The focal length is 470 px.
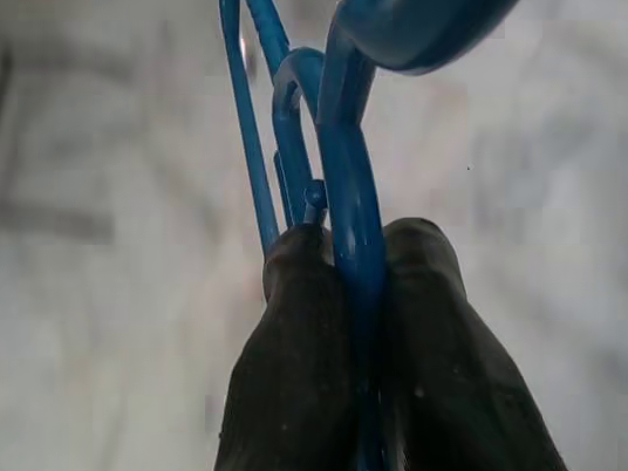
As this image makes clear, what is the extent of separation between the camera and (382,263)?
0.077 meters

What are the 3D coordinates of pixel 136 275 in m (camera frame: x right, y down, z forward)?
(-0.300, 0.068, 0.792)

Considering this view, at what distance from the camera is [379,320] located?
0.241ft

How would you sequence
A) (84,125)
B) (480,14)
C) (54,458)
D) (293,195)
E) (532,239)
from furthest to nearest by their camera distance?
(84,125) > (54,458) > (532,239) > (293,195) > (480,14)

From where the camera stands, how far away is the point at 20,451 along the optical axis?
76.1 cm

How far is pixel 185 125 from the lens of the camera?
84.9 cm

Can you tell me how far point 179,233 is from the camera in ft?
2.608

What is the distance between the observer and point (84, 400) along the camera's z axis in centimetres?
75.5

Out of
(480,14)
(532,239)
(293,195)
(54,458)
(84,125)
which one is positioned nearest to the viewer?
(480,14)

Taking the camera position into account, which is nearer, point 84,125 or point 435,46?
point 435,46

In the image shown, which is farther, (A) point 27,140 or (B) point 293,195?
(A) point 27,140

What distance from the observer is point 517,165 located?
688 millimetres

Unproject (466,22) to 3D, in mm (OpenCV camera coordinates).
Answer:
(22, -31, 66)

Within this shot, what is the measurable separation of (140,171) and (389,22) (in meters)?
0.837

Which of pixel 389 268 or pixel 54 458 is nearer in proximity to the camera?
pixel 389 268

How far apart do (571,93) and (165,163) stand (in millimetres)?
691

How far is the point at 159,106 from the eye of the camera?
877mm

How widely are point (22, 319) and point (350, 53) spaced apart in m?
0.924

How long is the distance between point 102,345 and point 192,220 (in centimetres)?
25.3

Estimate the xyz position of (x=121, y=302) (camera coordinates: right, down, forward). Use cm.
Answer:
(-32.3, 11.3, 78.6)

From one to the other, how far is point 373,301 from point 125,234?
81.7 centimetres

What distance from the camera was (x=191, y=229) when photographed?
0.791m

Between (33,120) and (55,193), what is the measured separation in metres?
0.203
